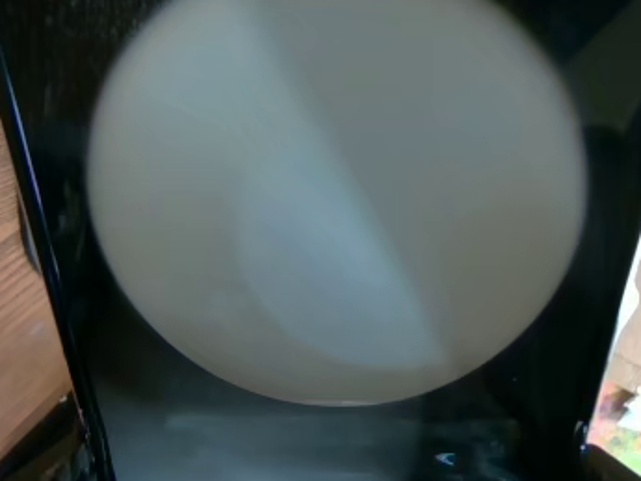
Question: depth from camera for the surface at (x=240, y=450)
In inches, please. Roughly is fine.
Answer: 3 in

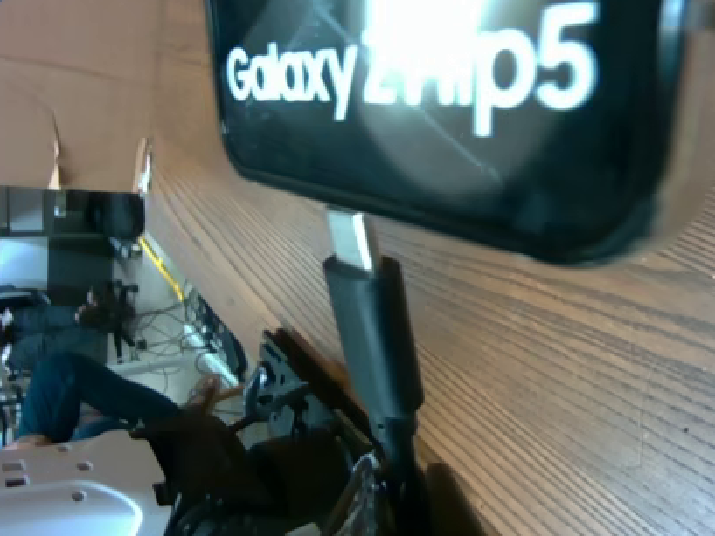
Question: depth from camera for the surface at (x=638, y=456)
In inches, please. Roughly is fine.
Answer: 10 in

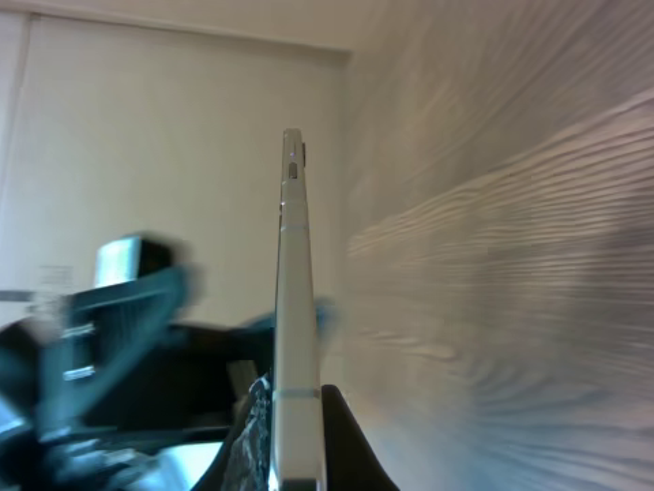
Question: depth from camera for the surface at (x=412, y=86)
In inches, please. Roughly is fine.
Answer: 22 in

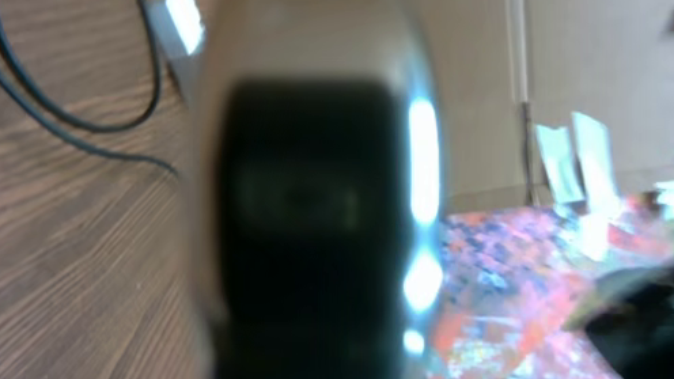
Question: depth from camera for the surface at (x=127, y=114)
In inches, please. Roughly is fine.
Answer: 13 in

